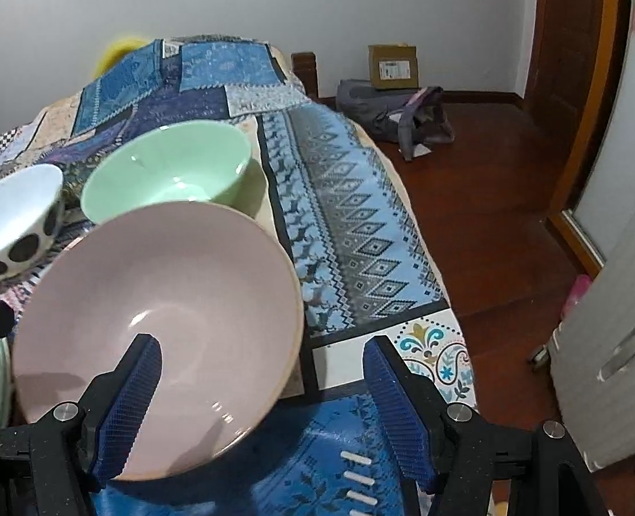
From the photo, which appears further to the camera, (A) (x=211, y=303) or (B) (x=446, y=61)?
(B) (x=446, y=61)

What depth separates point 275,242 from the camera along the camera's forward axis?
0.180 meters

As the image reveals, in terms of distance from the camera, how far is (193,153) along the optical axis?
303 mm

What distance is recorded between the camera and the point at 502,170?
1372 millimetres

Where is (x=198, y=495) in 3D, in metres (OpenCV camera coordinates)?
(-0.052, 0.114, 0.134)

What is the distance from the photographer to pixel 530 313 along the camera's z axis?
0.899m

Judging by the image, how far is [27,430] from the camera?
0.055 m

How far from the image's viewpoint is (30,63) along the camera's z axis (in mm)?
1028

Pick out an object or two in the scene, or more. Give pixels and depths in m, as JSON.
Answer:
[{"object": "cardboard box", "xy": [393, 68], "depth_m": 1.262}, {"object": "bed cover", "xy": [356, 230], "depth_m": 0.234}, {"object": "grey bag", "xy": [396, 111], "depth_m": 1.307}, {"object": "green bowl", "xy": [168, 176], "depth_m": 0.307}]

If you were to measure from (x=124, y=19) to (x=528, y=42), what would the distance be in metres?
2.106

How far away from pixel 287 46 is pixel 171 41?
2.890 ft

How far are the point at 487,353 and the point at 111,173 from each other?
35.81 inches

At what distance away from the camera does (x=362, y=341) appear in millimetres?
190

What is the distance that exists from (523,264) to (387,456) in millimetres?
1091

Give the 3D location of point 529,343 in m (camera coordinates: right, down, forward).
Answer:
(0.598, 0.232, 0.833)

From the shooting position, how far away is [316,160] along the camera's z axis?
0.921ft

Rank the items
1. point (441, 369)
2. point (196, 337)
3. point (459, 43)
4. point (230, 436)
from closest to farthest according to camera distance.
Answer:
point (230, 436) → point (441, 369) → point (196, 337) → point (459, 43)

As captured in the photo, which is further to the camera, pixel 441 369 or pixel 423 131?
pixel 423 131
